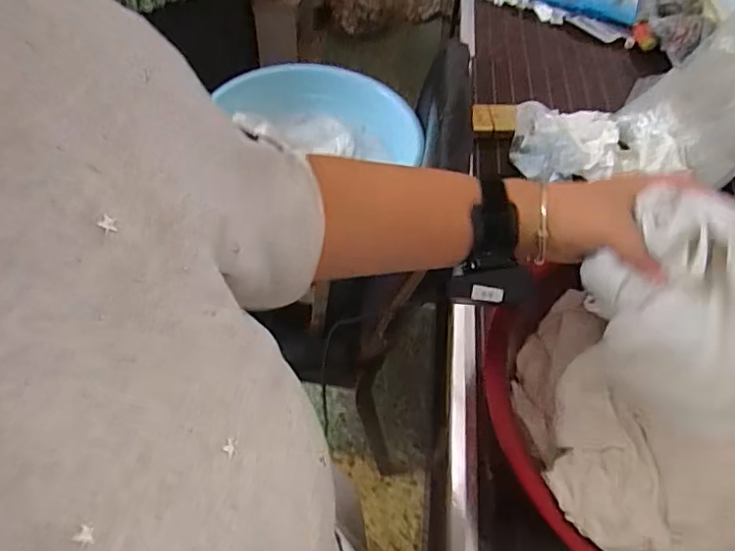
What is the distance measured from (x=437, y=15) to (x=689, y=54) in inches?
80.95

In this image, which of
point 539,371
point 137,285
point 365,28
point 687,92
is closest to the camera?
point 137,285

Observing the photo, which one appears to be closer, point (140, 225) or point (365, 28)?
point (140, 225)

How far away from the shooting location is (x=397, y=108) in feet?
3.095

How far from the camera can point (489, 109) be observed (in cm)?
81.4

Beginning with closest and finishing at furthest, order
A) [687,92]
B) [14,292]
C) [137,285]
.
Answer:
[14,292], [137,285], [687,92]

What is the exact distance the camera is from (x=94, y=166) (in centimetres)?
17.6

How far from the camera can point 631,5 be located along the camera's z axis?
1.024 metres

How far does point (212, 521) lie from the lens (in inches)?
7.14

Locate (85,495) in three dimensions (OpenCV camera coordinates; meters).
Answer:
(-0.082, 0.064, 0.159)

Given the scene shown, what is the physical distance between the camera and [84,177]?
172mm

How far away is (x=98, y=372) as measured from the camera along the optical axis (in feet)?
0.555

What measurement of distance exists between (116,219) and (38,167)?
0.028 m

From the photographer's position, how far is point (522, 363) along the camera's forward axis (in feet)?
1.858

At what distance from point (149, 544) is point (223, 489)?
2.8 cm

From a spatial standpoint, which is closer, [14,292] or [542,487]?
[14,292]

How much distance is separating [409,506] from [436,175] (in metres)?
1.130

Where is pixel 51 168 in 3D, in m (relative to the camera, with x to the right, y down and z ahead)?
(-0.097, -0.033, 0.163)

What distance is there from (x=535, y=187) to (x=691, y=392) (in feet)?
0.615

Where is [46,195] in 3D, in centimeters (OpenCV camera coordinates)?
(-9.7, -2.4, 16.1)

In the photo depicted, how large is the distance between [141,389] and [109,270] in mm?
41

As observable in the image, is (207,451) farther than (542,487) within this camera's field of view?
No

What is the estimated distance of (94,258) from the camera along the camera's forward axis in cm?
17.3
